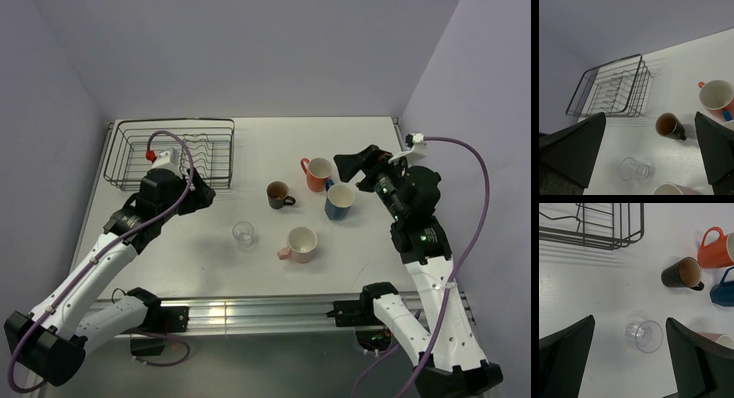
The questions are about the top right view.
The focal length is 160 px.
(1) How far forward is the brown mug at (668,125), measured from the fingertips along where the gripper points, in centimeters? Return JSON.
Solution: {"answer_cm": 16.7}
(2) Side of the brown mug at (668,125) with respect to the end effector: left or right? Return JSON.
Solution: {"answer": "right"}
